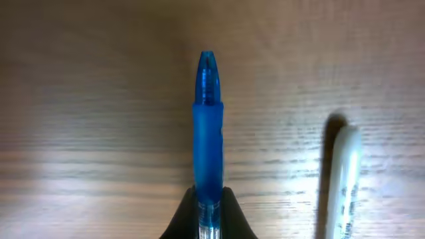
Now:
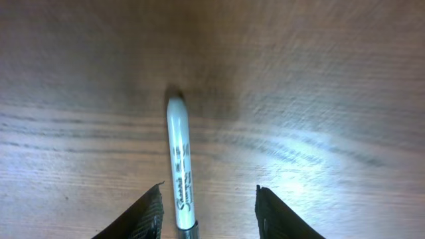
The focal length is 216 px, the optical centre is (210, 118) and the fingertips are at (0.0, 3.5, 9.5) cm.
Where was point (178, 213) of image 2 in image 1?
out of view
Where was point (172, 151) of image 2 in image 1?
[340, 191]
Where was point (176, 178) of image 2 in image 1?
[339, 223]
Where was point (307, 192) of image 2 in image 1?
out of view
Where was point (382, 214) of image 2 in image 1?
out of view
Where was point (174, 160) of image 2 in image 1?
[339, 202]
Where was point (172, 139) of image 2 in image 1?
[343, 179]
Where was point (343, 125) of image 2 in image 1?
out of view
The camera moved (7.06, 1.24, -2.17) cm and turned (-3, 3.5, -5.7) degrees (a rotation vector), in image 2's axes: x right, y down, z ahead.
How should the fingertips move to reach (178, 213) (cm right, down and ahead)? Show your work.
Same point in image 1: out of view, so can't triangulate
Estimated depth ≈ 13.6 cm
Right of the camera = (x - centre x) × depth / focal length = (178 - 210) × 13.6 / 216 = -2.0 cm
Down from the camera = (y - centre y) × depth / focal length = (213 - 118) × 13.6 / 216 = 6.0 cm
Offset = (right, down, depth) - fingertips = (-2.0, 6.0, 13.6) - (0.0, 3.5, 9.5) = (-2.0, 2.5, 4.1) cm
Between the fingers? no
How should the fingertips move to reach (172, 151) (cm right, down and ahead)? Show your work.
Same point in image 1: (340, 191)
Lens distortion: small
With the camera's turn undone = (340, 191) rotated by (3, -3.5, 5.7) degrees = (314, 188)
Disparity in x = 314 - 172 = 142 px
Pixels from centre = 314 - 210 = 104 px
Depth = (focal length × move right - pixels from centre × move ahead) / disparity = (216 × 7.06 - 104 × (-2.17)) / 142 = (1524.96 - (-225.68)) / 142 = 1750.64 / 142 = 12.3 cm
Right of the camera = (x - centre x) × depth / focal length = (172 - 210) × 12.3 / 216 = -2.2 cm
Down from the camera = (y - centre y) × depth / focal length = (151 - 118) × 12.3 / 216 = 1.9 cm
Offset = (right, down, depth) - fingertips = (-2.2, 1.9, 12.3) - (0.0, 3.5, 9.5) = (-2.2, -1.6, 2.8) cm
Between the fingers? no
